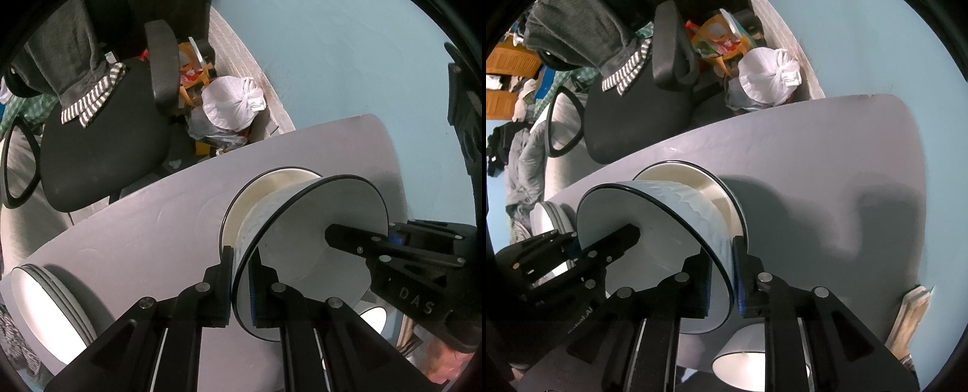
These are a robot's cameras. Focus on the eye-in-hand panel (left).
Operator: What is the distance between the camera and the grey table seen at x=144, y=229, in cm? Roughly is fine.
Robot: 16 cm
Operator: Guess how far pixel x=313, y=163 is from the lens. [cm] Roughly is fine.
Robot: 19 cm
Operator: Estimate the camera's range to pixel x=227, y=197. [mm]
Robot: 178 mm
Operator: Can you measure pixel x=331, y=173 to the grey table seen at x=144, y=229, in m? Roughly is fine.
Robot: 0.21 m
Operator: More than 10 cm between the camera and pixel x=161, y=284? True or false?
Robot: True
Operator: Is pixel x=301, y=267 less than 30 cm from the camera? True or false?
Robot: True
